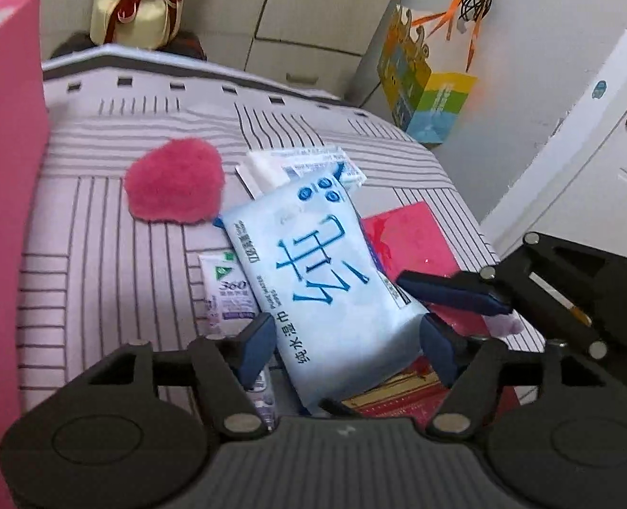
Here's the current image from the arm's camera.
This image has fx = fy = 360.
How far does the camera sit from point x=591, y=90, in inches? 14.9
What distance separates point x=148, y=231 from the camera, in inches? 7.4
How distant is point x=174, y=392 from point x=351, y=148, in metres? 0.251
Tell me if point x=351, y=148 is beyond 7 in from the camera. yep
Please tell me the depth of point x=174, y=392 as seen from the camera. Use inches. 5.8
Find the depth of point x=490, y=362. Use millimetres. 85
